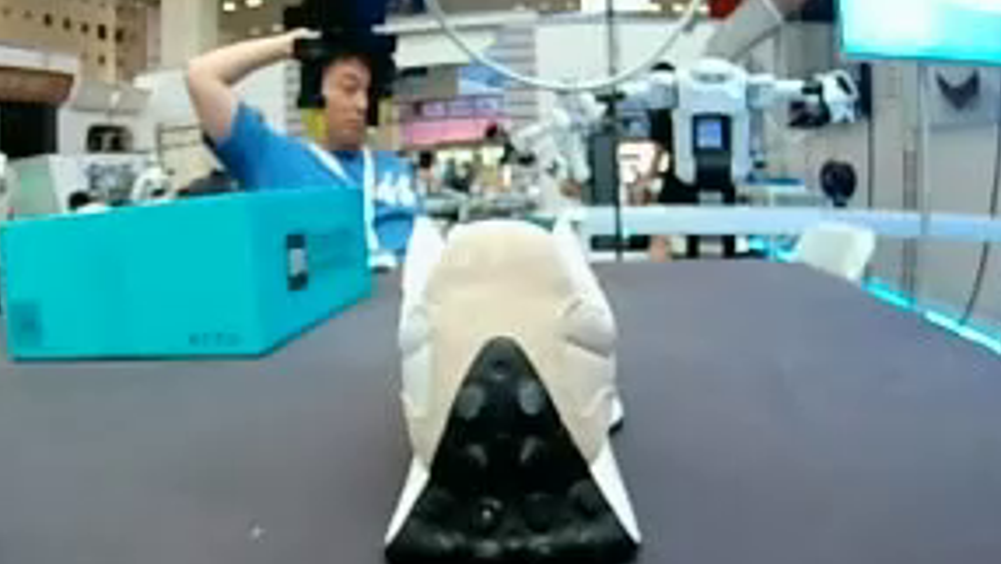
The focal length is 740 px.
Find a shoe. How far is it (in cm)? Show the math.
Position in the image: (512, 495)
Endpoints: (404, 401), (614, 401)
Size in the image = 614 - 404 = 210 px
Physical size: about 7.4 cm
Distance from the camera = focal length * physical size / size in the image = 740 * 7.4 / 210 = 26.1 cm
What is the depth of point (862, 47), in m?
1.440
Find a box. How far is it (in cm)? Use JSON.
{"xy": [211, 274], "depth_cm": 59.2}
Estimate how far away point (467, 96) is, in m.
6.070
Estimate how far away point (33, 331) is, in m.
0.620
